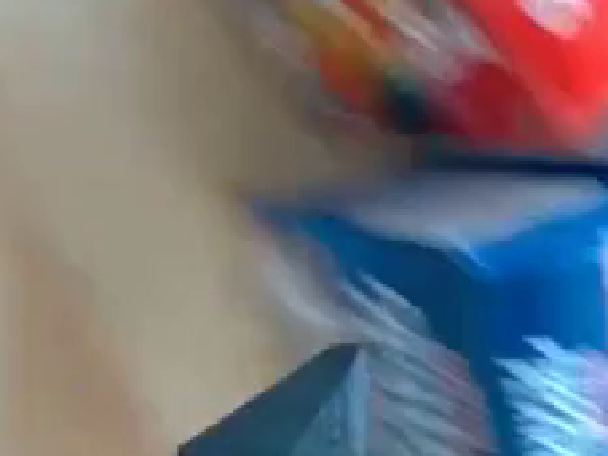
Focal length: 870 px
[request] What's the straight distance from the surface at <28, 156> over to the surface at <277, 409>? Give it in cm. Just the number.
[reply] 16.1
[request] The surface at <403, 387> is how far from the camera? Give it in cm. Just the number.
[reply] 17.3
[request] Is the gap between the camera and the surface at <593, 229> smaller than 30cm?
[reply] Yep.
[request] What is the distance between the surface at <188, 20> and the surface at <81, 197>, measured point to point? Give it in cm. Just the number.
[reply] 5.4
[request] How far off is the surface at <105, 191> from the surface at <593, 229>? Give it in cm. Just the number.
[reply] 13.7
[request] depth of the surface at <105, 191>
Give it in cm. Just the number.
[reply] 23.8
